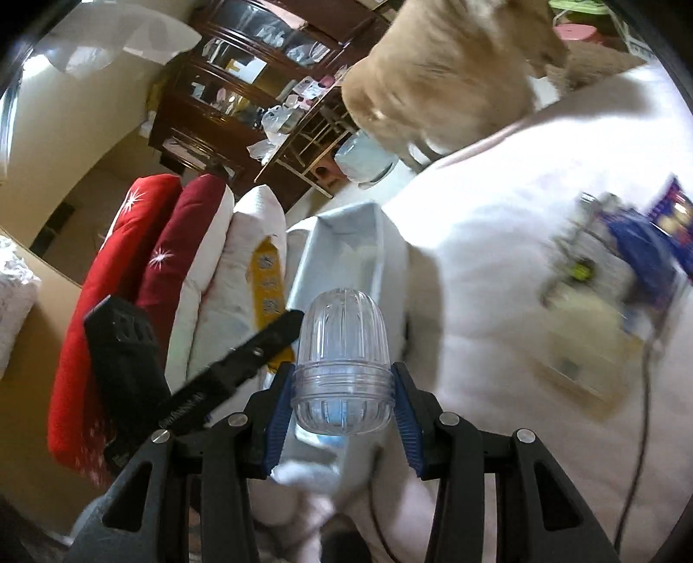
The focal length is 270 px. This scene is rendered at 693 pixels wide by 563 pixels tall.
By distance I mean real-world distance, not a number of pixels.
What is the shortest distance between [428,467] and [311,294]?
0.286 meters

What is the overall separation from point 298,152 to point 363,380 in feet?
5.886

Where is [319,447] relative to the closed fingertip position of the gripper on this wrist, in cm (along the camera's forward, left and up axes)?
(13.8, 2.7, -12.9)

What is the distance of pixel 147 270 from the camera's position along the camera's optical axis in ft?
0.886

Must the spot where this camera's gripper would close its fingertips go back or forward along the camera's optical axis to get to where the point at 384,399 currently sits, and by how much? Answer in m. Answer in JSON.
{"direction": "back", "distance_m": 0.026}

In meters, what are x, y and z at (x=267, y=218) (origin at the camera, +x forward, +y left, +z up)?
(0.426, 0.126, 0.137)

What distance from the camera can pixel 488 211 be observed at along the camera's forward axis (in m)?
0.281

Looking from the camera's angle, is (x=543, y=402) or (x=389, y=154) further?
(x=389, y=154)

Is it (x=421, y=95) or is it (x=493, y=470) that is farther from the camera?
(x=421, y=95)

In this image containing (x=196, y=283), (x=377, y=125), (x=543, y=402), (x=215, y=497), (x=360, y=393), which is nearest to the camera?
(x=215, y=497)

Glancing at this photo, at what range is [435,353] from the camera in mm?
274

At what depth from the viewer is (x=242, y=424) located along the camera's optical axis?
7.3cm

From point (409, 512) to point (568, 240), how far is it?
31.7 centimetres

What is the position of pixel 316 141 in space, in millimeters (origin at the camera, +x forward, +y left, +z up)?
(1518, 165, 1027)

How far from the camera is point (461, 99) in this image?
1.048 feet

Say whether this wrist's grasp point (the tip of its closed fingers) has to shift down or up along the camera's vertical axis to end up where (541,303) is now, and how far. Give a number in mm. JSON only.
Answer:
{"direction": "up", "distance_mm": 33}

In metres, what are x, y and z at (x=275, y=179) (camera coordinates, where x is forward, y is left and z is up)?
(2.104, 0.577, 1.043)

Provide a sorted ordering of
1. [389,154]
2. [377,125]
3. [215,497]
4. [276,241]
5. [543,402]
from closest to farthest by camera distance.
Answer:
[215,497]
[543,402]
[276,241]
[377,125]
[389,154]

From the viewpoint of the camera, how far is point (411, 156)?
2.897 ft

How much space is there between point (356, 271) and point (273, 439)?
1.084ft

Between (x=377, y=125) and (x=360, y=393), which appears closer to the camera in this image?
(x=360, y=393)

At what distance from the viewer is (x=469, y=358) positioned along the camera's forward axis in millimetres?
239

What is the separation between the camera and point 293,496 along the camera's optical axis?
0.984ft

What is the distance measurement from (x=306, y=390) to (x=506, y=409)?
190 millimetres

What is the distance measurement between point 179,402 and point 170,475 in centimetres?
6.6

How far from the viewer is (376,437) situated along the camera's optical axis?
0.246 meters

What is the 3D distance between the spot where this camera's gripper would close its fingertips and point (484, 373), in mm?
165
